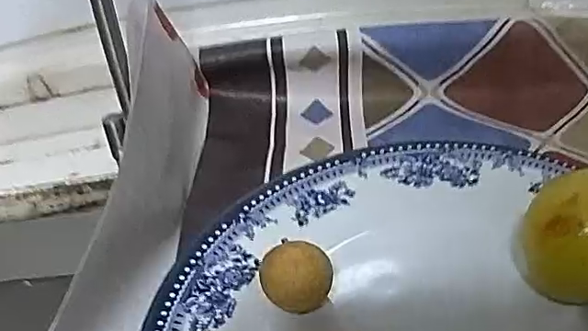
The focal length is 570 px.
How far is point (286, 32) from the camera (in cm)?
29.8
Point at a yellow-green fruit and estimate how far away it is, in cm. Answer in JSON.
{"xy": [587, 235], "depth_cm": 17.1}
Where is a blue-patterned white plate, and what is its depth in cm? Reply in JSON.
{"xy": [220, 289], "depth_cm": 20.5}
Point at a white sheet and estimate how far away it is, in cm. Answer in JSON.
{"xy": [146, 197], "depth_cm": 21.7}
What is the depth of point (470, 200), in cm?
24.0
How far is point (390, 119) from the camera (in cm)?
30.6
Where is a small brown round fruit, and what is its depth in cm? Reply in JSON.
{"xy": [295, 277], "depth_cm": 19.4}
